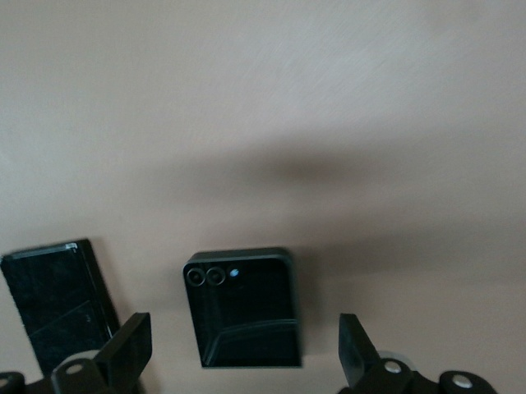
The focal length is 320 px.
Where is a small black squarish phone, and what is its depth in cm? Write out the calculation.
Location: (242, 308)
Opposite edges: (190, 313), (296, 306)
Apparent size = √((296 − 190)² + (313 − 306)²) = 106 px
Real size ≈ 7.3 cm
Distance = focal length × real size / apparent size = 320 × 7.3 / 106 = 22.0 cm
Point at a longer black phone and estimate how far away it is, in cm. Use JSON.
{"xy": [56, 301], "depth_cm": 23.8}
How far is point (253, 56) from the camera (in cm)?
18.2
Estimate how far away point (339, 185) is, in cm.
19.5
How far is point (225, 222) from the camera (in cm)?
21.3
